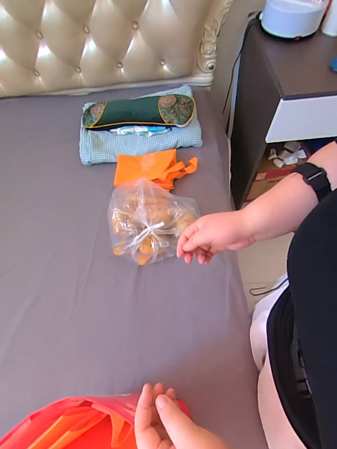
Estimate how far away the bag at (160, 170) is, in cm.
87.1
